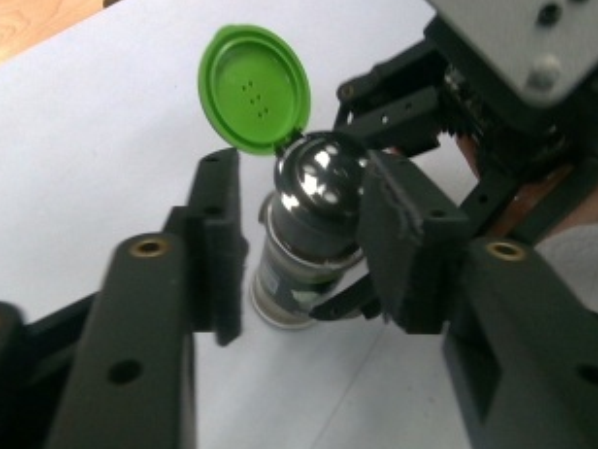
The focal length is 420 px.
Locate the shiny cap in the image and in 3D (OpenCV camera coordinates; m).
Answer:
(321, 183), at (0.006, -0.012, 0.127)

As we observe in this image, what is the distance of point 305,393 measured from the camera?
7.82 inches

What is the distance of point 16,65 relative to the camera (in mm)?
269

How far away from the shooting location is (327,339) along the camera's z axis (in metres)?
0.214

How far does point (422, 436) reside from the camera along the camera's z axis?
19.8 centimetres

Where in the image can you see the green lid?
[253,86]

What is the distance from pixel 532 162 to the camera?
0.455ft

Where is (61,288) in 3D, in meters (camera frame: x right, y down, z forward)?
(-0.118, 0.032, 0.202)

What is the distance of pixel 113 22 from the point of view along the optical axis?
1.006ft

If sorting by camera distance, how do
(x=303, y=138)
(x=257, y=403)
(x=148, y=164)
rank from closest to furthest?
1. (x=303, y=138)
2. (x=257, y=403)
3. (x=148, y=164)

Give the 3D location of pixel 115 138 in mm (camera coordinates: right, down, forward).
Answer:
(-113, -53, 253)

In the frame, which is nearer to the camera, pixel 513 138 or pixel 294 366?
pixel 513 138

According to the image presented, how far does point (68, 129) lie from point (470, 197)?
0.231m

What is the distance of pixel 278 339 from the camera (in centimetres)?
21.0

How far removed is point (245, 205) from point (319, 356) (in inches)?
3.73

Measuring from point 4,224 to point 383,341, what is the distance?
0.208m

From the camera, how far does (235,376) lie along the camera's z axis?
0.197m

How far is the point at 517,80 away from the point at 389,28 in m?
0.288

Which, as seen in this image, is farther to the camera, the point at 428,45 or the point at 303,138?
the point at 428,45
